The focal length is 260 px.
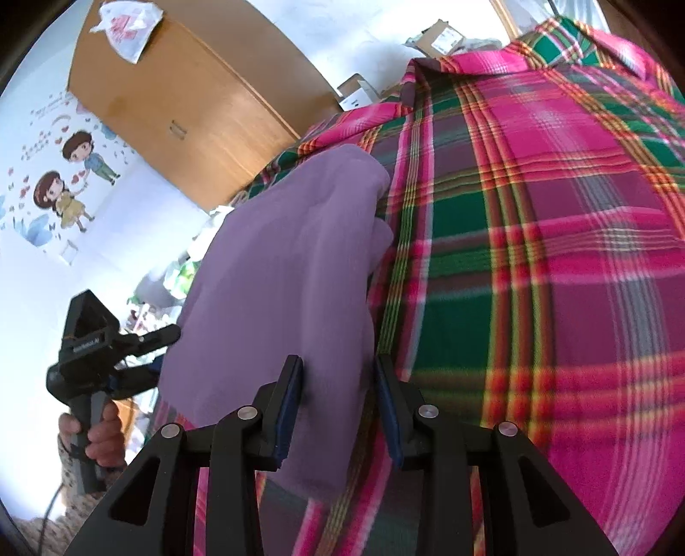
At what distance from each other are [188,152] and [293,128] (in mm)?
594

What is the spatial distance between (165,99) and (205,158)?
382mm

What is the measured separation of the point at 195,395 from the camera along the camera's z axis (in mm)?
168

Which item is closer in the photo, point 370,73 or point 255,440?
point 255,440

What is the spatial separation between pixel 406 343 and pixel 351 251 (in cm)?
5.6

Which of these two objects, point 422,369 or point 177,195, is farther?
point 177,195

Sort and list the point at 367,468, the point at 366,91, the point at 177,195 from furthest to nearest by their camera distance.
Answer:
the point at 177,195, the point at 366,91, the point at 367,468

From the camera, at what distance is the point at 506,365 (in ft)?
0.32

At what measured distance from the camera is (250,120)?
82.6 cm

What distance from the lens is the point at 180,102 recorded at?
0.74 meters

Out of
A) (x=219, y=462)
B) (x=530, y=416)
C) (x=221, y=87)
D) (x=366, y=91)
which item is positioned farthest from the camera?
(x=366, y=91)

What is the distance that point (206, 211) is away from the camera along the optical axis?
1.45 metres

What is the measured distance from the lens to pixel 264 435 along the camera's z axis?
0.235ft

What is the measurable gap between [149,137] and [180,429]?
59.82 inches

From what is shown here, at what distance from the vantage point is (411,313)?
0.470ft

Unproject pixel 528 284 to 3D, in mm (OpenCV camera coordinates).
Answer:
(95, -5, 108)

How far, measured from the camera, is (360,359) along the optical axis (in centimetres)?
11.2

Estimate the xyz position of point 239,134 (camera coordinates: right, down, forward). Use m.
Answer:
(-0.419, -0.663, 0.893)

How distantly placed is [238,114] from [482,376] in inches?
44.11

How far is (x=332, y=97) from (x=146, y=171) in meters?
1.12

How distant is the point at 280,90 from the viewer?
31.31 inches

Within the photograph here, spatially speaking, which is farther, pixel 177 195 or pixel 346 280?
pixel 177 195

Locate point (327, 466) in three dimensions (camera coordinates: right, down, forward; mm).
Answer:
(-5, 72, 94)
